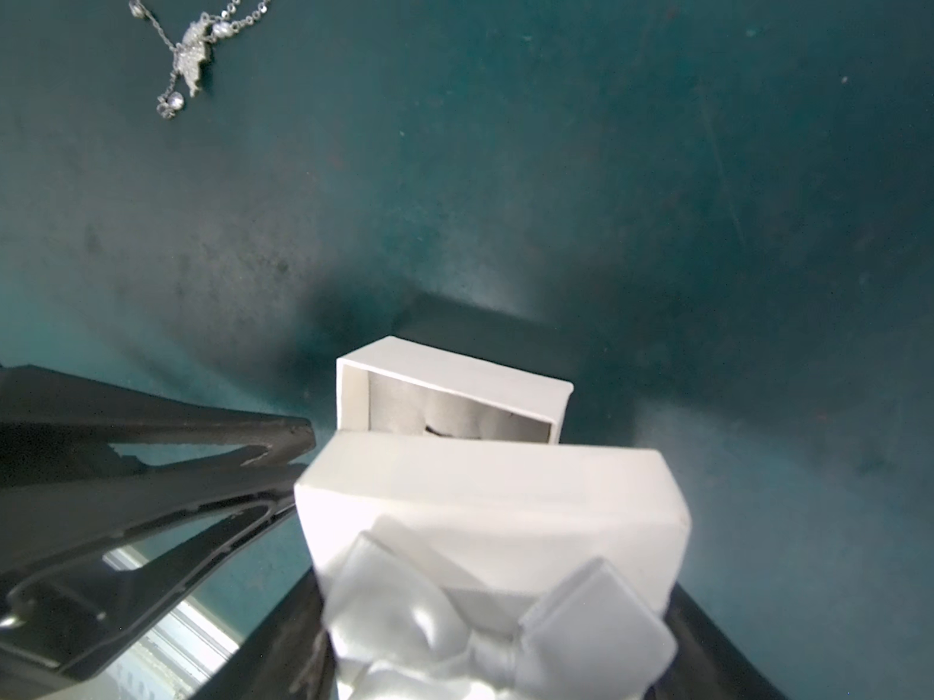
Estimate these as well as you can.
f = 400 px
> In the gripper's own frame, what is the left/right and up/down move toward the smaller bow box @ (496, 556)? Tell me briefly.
Just 3 millimeters to the right and 29 millimeters up.
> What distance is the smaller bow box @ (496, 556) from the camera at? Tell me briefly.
About 67 millimeters.
